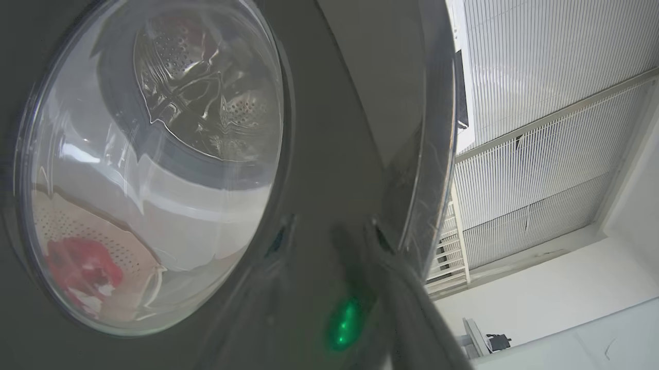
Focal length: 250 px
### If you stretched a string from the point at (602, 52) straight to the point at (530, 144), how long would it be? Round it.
Approximately 62 centimetres.

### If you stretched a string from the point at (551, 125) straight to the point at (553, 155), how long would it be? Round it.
Approximately 27 centimetres.

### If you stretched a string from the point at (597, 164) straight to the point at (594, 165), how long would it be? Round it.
Approximately 2 centimetres.

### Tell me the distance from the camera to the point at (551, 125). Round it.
Approximately 162 centimetres.

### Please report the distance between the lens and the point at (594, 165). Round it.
Approximately 183 centimetres.

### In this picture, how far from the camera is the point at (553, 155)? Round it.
Approximately 177 centimetres.

